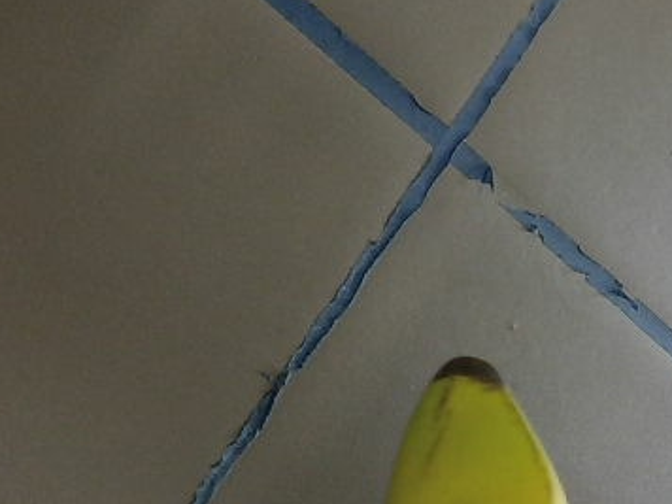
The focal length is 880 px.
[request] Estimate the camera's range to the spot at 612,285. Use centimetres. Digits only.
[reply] 39.9
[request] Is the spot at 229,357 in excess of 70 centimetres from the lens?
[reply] No.
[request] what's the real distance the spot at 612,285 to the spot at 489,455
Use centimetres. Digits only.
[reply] 25.8
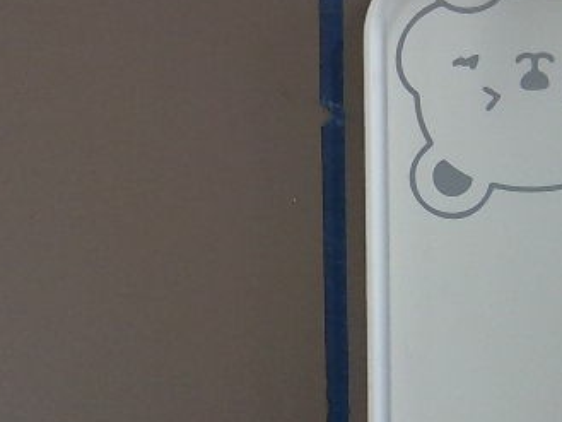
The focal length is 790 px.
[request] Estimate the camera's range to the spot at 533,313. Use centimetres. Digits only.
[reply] 34.9
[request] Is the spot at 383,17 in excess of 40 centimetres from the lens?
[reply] No.
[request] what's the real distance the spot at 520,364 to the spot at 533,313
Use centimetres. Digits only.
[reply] 2.3
